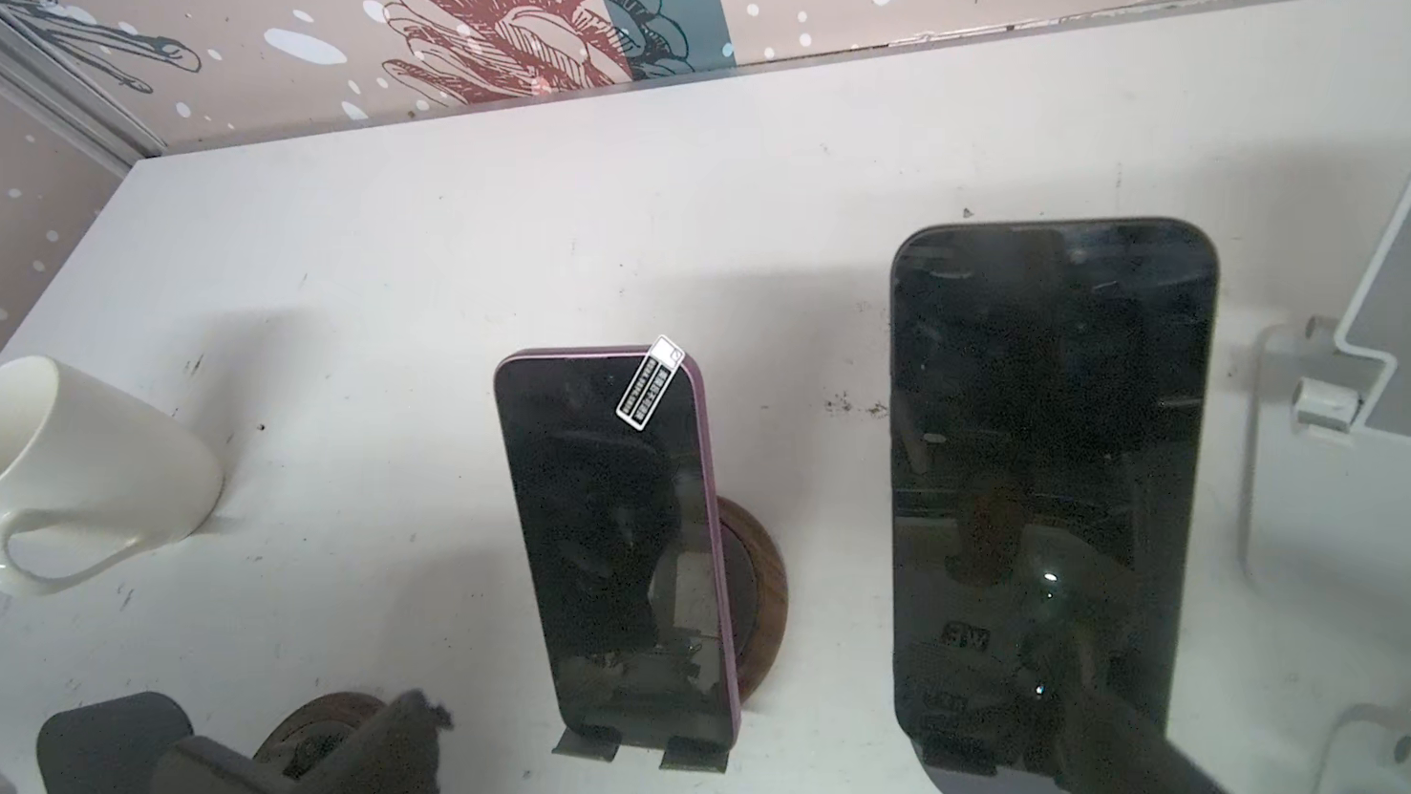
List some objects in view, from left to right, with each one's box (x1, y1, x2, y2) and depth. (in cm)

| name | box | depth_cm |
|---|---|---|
| black smartphone | [495, 347, 739, 758] | 20.9 |
| round wooden phone stand | [718, 497, 788, 702] | 28.5 |

